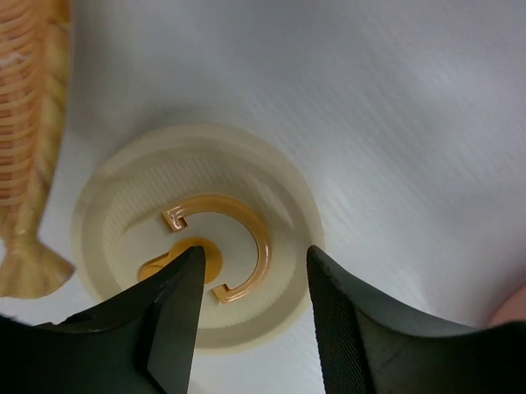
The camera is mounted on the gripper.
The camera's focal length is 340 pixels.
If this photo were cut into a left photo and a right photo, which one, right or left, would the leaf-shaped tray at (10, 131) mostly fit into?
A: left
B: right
A: left
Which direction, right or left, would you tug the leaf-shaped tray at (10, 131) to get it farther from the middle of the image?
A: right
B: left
B: left
